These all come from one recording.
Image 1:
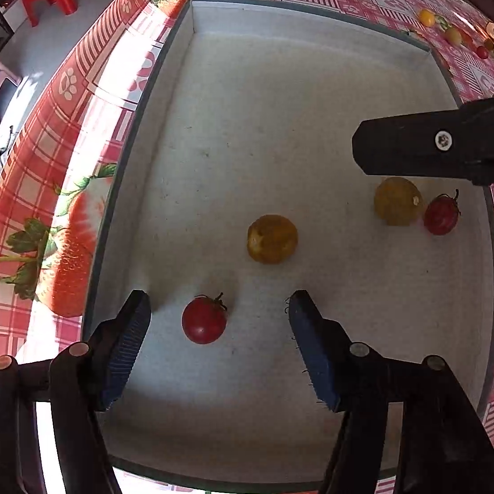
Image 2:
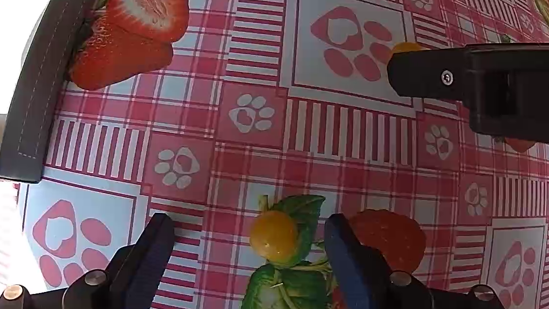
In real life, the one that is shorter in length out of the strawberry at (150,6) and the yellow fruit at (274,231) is the yellow fruit.
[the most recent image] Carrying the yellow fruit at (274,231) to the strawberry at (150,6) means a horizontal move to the left in the frame.
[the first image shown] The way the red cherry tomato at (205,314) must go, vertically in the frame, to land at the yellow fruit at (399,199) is up.
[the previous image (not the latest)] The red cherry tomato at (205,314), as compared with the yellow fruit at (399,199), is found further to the left in the image.
